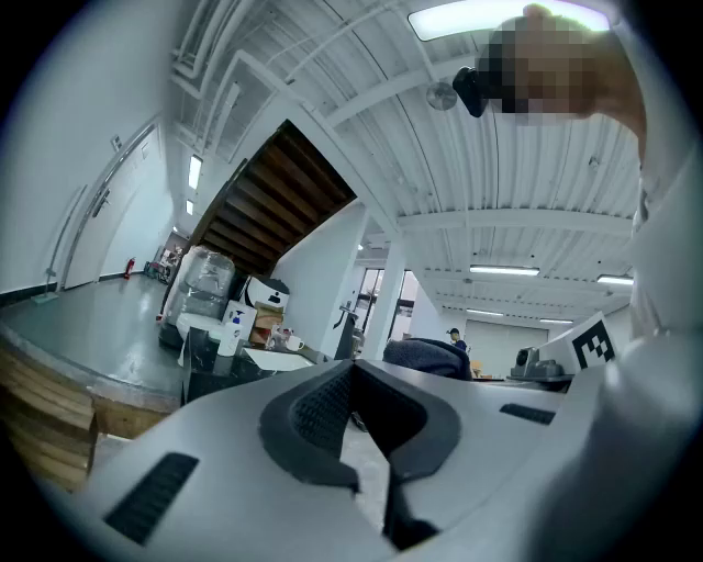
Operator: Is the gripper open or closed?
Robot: It appears partly open.
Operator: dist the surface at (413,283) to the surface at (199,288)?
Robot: I'd say 4.56 m.
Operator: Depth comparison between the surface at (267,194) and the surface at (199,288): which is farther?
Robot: The more distant is the surface at (267,194).
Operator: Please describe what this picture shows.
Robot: The picture shows a fisheye view over a grey and black gripper in a large white-walled indoor workspace, with a staircase, assorted items on a surface, and people present.
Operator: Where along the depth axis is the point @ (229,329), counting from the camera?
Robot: The camera is 0.57 m from the point @ (229,329).
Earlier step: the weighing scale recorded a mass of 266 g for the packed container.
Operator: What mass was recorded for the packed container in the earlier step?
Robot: The recorded mass of the packed container was 266 g.
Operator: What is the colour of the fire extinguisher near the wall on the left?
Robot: Red
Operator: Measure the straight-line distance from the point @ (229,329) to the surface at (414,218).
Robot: They're about 2.46 m apart.
